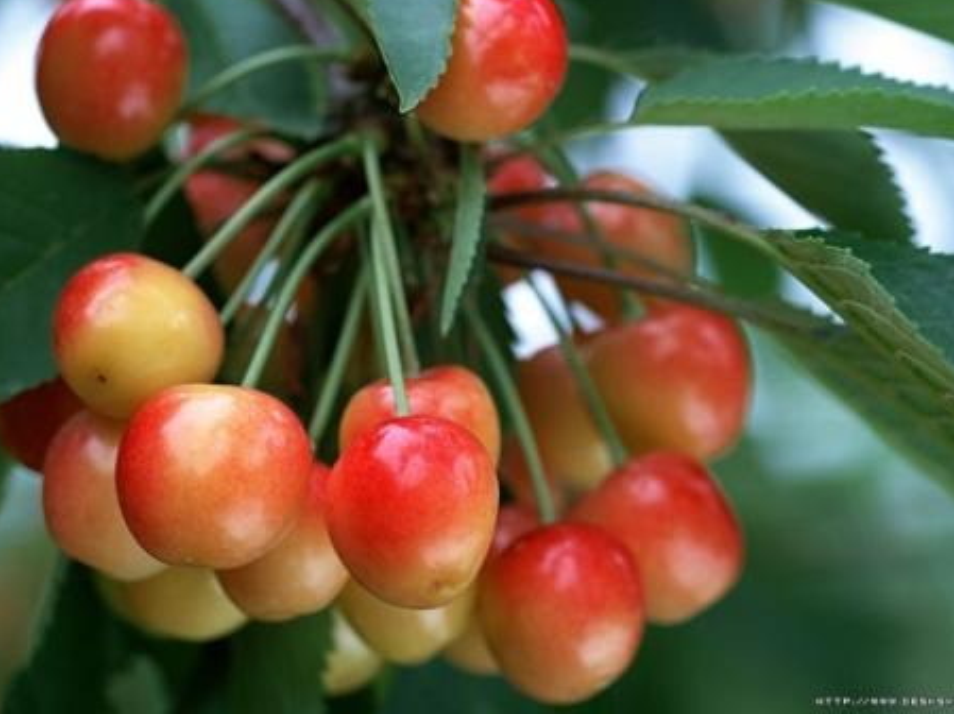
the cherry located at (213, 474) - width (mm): 22
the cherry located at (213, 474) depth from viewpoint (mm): 269
